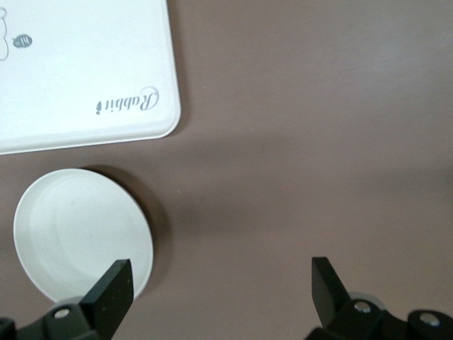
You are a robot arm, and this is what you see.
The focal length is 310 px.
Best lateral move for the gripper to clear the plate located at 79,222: right.
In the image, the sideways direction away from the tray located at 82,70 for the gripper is right.
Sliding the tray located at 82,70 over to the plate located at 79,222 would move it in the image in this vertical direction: down.
